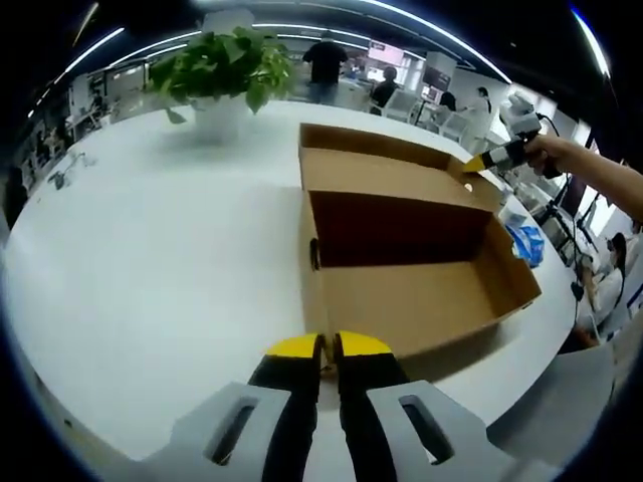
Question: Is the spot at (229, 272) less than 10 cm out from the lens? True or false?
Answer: false

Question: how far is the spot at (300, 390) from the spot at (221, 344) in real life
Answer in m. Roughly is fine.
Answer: The direct distance between the spot at (221, 344) and the spot at (300, 390) works out to 0.14 m.

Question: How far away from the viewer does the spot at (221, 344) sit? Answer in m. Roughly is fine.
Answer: The range from the camera to the spot at (221, 344) is 0.16 m.

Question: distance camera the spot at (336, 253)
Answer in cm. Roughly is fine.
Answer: From the lens, the spot at (336, 253) is about 24 cm away.

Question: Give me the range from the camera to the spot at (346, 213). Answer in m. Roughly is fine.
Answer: The spot at (346, 213) appears at a camera distance of 0.21 m.

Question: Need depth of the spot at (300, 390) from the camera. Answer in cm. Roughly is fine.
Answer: From where the picture was taken, the spot at (300, 390) is about 6 cm away.

